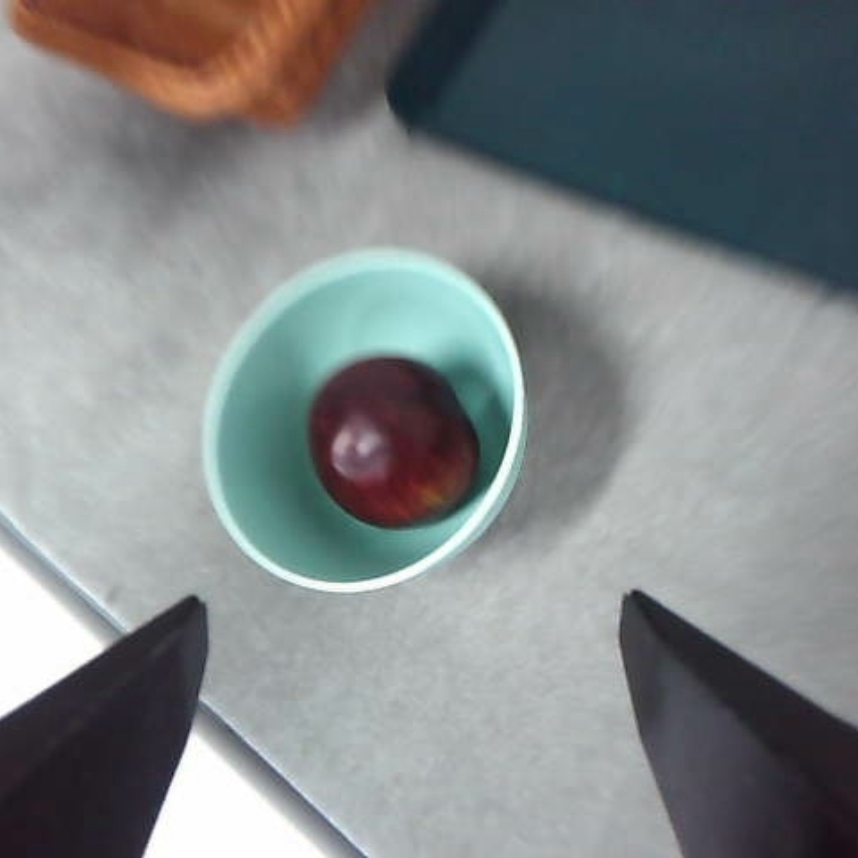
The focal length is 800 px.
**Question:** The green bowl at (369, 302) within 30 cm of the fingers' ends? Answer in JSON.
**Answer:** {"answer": true}

